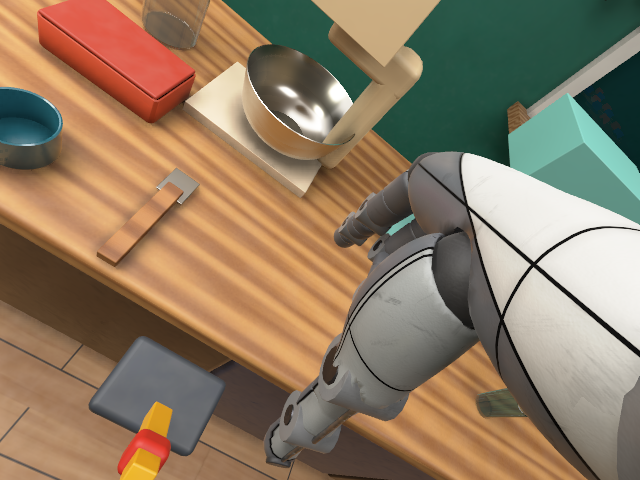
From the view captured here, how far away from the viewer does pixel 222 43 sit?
866 mm

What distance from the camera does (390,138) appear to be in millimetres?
2545

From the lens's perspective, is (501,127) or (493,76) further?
(501,127)

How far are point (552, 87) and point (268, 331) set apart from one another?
225.6 centimetres

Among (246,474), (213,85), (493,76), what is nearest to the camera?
(213,85)

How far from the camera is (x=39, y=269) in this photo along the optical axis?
2.564ft

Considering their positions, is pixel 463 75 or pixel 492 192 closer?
pixel 492 192

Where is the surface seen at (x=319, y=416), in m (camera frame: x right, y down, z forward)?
(0.000, 0.061, 0.121)

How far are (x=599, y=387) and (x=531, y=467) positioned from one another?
0.993m

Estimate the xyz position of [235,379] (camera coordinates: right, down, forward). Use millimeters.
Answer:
(-216, 357, 888)

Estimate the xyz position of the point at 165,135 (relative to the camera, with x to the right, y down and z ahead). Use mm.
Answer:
(-292, -197, 654)

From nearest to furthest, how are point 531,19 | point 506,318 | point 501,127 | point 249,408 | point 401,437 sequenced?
point 506,318 → point 401,437 → point 249,408 → point 531,19 → point 501,127

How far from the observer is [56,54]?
1.961 ft

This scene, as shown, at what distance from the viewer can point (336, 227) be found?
793mm

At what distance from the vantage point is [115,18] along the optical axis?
626 mm

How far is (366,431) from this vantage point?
24.26 inches

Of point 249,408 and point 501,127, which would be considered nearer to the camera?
point 249,408

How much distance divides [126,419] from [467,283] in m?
0.471

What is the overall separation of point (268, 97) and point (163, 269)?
1.532ft

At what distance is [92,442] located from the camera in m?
1.086

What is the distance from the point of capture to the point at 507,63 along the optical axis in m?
1.987

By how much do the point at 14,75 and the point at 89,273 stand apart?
34.6cm

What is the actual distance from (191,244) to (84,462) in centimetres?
96.0
